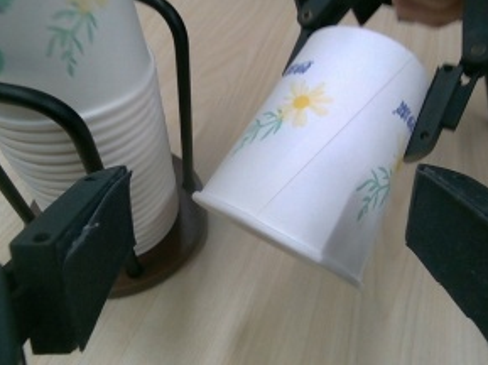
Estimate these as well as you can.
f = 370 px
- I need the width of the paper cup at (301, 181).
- The width across the paper cup at (301, 181) works out to 5.1 centimetres.
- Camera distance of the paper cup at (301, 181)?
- The range from the camera to the paper cup at (301, 181) is 11.0 centimetres.
